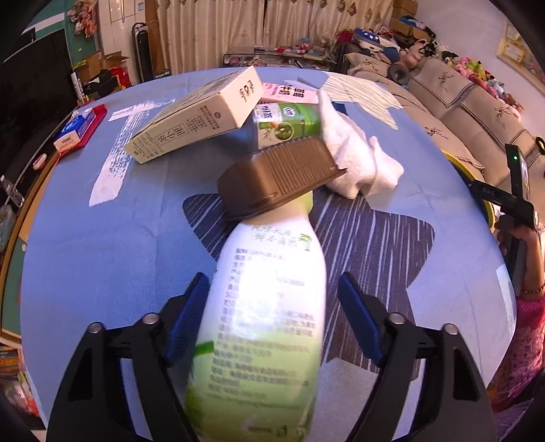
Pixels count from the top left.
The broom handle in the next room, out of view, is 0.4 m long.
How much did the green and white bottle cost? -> I can't tell what the bottle cost from the photo.
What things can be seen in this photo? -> Table, bottle, boxes, white cloth, brown container, sofa, stuffed toys, gripper
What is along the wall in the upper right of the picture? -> It is a beige sofa with stuffed toys along its top.
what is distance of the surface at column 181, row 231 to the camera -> I'd say 14 cm.
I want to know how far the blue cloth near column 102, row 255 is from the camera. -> Estimated at 13 cm.
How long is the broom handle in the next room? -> The broom handle is 0.4 m long.
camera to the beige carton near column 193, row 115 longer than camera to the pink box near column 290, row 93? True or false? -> False
